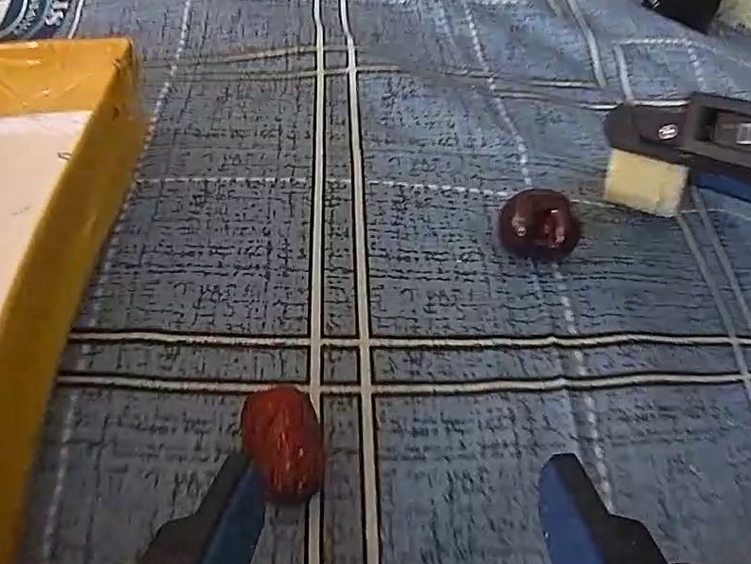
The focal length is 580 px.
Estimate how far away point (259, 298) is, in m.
0.176
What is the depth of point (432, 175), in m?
0.218
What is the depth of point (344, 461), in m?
0.150
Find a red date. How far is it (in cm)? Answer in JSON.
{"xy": [283, 441], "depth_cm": 13.4}
